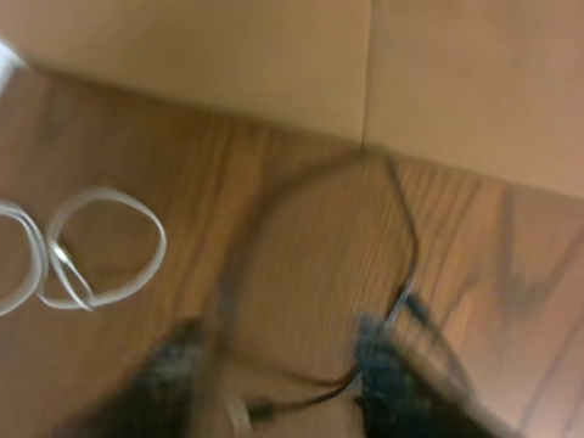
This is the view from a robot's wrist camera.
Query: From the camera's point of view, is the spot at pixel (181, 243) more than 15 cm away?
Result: yes
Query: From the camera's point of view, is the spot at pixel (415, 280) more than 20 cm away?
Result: yes
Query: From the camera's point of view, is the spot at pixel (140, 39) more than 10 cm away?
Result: yes
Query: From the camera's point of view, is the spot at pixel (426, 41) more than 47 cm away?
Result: no
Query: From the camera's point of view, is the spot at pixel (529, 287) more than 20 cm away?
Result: yes
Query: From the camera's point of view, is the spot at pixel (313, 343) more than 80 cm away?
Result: no
